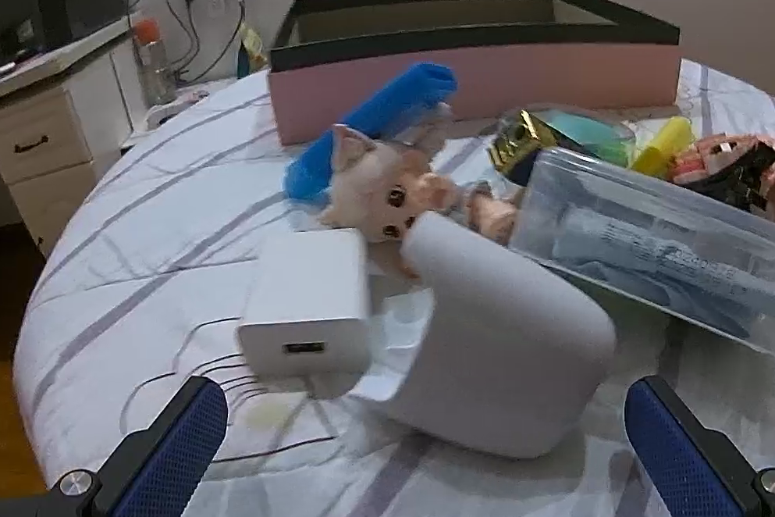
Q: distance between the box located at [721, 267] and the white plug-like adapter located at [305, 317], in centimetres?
Roughly 11.9 cm.
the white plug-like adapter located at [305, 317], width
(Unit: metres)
It measures about 0.037 m.
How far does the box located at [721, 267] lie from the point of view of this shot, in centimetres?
That's 11.6 cm.
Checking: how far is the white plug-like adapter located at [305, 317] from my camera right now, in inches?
Estimated at 5.2 in.
